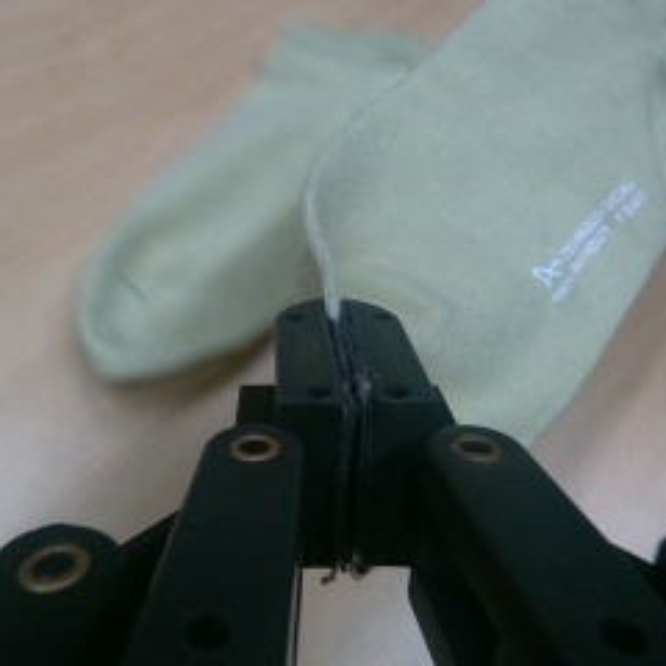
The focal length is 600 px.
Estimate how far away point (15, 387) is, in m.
0.174
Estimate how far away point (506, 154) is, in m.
0.135
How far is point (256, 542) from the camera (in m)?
0.059
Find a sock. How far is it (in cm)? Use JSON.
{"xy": [500, 187], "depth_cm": 13.1}
